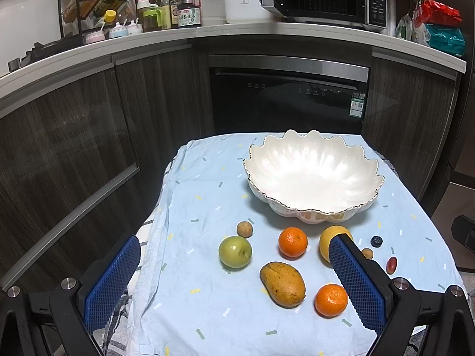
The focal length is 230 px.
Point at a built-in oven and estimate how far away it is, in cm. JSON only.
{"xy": [259, 93], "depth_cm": 80.3}
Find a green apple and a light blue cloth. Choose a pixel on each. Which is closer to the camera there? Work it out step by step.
Green apple: at (234, 248), depth ≈ 30.7 cm
Light blue cloth: at (200, 321), depth ≈ 25.1 cm
Comparison: 25.1 < 30.7
Answer: light blue cloth
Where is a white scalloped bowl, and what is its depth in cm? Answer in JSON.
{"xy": [312, 178], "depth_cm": 49.0}
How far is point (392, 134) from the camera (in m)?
0.64
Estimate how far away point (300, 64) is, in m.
0.67
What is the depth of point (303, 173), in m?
0.51
